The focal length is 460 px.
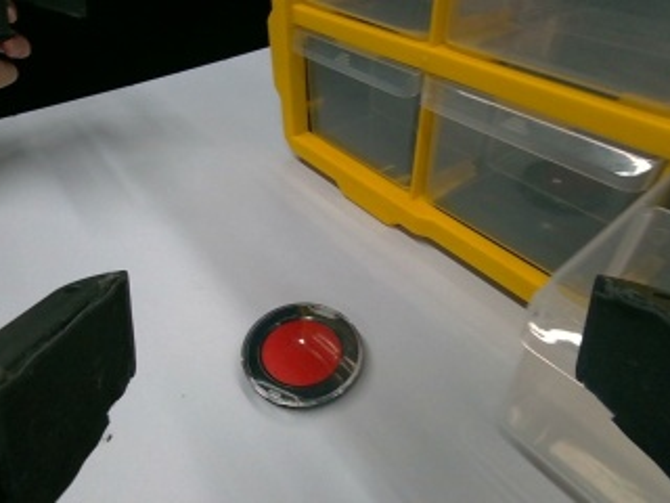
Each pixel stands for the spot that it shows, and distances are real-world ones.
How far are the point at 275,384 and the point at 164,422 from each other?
5.5 centimetres

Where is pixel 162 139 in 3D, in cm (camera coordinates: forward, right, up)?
(42.2, -16.4, 10.6)

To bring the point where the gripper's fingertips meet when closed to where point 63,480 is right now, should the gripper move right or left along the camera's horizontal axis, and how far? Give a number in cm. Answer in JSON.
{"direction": "left", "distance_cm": 4.4}

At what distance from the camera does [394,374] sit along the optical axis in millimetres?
231

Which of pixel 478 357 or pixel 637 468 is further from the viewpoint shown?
pixel 478 357

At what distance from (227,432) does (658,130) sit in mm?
214

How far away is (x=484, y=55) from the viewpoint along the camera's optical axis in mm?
221

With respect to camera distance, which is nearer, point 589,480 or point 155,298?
point 589,480

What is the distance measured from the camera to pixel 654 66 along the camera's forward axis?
0.171 m

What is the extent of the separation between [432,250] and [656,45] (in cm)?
15.9

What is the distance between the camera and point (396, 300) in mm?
267

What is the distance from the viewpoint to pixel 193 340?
24.6 cm

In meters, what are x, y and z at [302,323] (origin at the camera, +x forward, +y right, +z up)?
(0.245, -0.018, -0.039)

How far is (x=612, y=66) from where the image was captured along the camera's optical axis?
182 millimetres

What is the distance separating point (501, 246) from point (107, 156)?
0.339 metres

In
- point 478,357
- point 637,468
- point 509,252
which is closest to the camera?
point 637,468

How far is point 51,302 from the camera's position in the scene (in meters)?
0.073

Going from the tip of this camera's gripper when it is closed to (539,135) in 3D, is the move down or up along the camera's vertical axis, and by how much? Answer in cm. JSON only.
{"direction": "up", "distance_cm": 5.8}

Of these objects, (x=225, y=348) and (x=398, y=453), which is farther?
(x=225, y=348)

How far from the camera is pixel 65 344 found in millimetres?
66

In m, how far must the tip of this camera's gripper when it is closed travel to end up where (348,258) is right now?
0.182

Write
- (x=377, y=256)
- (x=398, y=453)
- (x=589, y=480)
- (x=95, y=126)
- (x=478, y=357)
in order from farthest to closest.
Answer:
(x=95, y=126) > (x=377, y=256) > (x=478, y=357) > (x=398, y=453) > (x=589, y=480)

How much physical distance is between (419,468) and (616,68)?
18.0 cm

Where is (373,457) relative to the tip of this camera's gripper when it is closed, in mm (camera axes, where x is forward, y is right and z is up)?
(87, 14, -84)

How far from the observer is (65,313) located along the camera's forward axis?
69 mm

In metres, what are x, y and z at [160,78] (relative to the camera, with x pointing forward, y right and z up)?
(0.538, -0.212, 0.209)

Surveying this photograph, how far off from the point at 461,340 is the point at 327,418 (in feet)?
0.274
